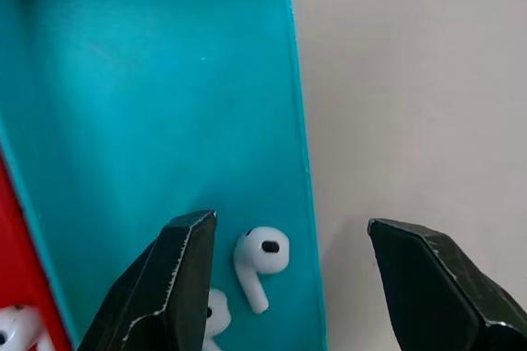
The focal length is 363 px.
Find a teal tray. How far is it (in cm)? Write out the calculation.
Pixel: (163, 121)
Edges: (21, 203), (309, 163)
Size in the image = sqrt((309 - 21)^2 + (203 - 163)^2) = 291 px
True size: about 7.6 cm
Distance from the camera = focal length * true size / size in the image = 363 * 7.6 / 291 = 9.5 cm
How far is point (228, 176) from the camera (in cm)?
10.6
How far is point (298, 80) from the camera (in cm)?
10.8
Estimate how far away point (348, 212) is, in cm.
12.4
